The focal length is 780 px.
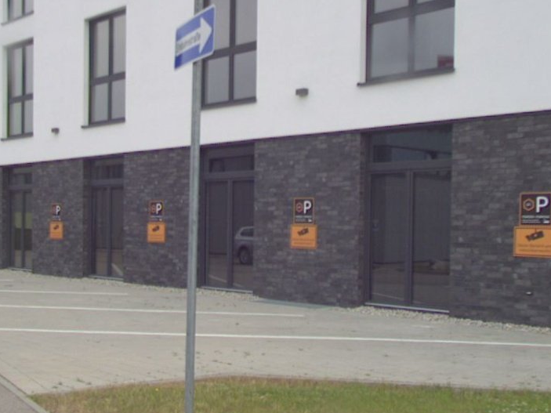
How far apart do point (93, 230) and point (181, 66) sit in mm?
14189

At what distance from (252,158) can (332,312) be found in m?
3.73

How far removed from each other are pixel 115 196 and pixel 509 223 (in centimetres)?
997

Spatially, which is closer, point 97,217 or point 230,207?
point 230,207

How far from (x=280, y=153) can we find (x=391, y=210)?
2291mm

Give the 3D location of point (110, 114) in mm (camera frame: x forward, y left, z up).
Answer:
(18298, 3935, 2100)

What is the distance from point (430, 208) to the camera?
42.0 ft

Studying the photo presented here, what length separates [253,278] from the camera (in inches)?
602

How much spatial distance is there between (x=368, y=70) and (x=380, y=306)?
3.79m

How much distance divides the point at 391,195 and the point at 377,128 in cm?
112

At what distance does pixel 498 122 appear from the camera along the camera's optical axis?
11.5 m

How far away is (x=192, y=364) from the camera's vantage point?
8046 millimetres

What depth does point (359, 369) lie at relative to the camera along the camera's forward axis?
307 inches

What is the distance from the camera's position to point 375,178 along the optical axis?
13439 millimetres

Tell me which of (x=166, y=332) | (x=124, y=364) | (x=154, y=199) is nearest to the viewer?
(x=124, y=364)

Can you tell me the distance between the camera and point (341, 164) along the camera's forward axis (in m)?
13.3

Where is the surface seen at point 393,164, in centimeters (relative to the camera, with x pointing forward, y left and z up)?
(1278, -186, 63)

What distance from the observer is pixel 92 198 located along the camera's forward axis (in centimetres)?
1878

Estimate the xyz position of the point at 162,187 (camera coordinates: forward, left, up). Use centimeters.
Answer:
(1650, 242, 39)

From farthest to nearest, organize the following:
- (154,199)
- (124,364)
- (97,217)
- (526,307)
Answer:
(97,217), (154,199), (526,307), (124,364)

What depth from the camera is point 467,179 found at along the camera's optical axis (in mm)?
11759

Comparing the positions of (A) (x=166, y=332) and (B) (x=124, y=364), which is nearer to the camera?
(B) (x=124, y=364)
